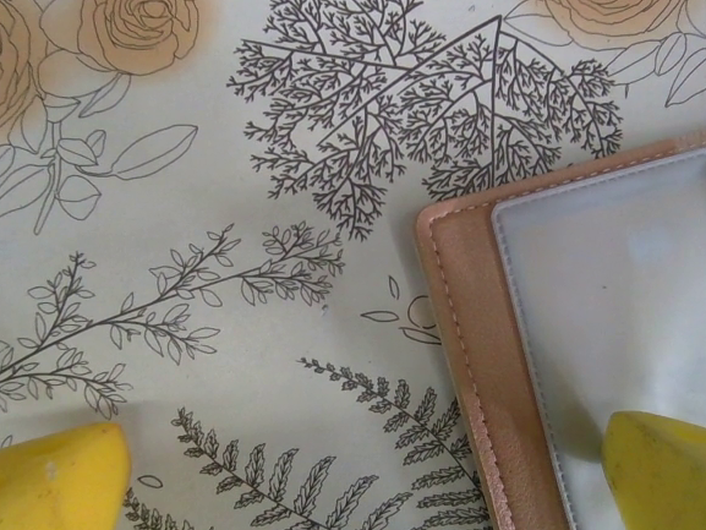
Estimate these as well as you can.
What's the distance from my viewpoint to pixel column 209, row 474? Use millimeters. 100
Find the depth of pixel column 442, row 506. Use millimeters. 100
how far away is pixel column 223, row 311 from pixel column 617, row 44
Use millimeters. 106
